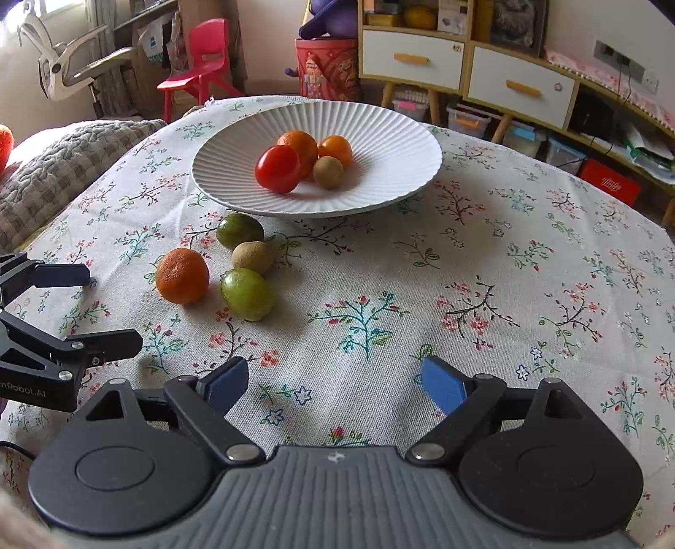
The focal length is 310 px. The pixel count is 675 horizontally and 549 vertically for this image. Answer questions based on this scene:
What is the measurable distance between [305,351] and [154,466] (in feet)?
0.406

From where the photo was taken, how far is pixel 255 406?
0.147 metres

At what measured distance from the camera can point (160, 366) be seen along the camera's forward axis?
0.160 metres

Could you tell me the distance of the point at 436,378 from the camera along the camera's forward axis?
0.116 meters

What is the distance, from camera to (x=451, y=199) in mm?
254

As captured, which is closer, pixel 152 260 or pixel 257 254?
pixel 257 254

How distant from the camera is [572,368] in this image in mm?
151

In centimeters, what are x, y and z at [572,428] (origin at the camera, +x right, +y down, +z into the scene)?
(5.3, 3.2, 5.0)

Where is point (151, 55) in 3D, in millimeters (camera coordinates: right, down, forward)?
(-1085, -1369, 1227)

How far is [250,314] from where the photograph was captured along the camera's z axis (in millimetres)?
169

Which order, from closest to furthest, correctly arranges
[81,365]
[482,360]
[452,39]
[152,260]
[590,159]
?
[81,365], [482,360], [152,260], [452,39], [590,159]

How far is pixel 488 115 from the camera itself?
2.948ft

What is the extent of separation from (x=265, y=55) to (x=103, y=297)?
5.287ft

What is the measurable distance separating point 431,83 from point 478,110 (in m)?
0.194

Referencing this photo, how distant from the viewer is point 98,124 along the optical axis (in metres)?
0.344

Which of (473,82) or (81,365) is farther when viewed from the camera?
(473,82)

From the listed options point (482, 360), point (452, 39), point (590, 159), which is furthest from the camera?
point (590, 159)

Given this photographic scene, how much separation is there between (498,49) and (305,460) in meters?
1.122

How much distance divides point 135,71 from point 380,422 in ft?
7.146

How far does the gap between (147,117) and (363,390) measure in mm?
1975

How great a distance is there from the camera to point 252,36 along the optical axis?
1.191 m

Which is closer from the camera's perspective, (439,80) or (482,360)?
(482,360)

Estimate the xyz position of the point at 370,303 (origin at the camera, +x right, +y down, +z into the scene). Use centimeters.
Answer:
(2.1, 1.0, 18.3)
